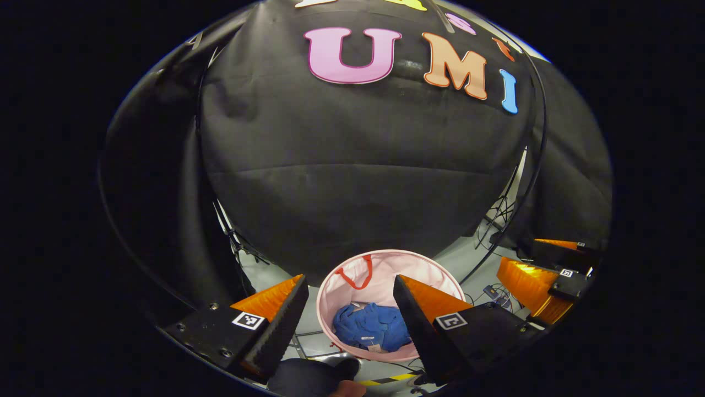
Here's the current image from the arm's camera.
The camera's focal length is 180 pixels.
1. From this vantage point, how far off is the spot at (x=251, y=232)? No need to be exact.
60 cm.
2. What's the front-to-back distance from the crumpled blue fabric garment at (x=370, y=326) to the spot at (x=408, y=125), relative to the camera? No need to be exact.
10 cm.
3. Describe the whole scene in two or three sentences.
A wide fisheye view shows a black cloth backdrop with large colorful letters attached near the top. Below it, a pink basket with blue fabric inside stands on the floor between two black and orange gripper fingers. Part of another orange and black gripper shows at the right, and some cables lie around the edges.
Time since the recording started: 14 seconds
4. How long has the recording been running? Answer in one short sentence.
The recording has been running for 14 seconds.
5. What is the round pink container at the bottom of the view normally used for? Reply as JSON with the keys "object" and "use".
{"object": "pink basket", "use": "holding laundry or other household items"}
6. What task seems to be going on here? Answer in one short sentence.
A gripper seems to be handling laundry, either putting cloth into a basket or taking it out.
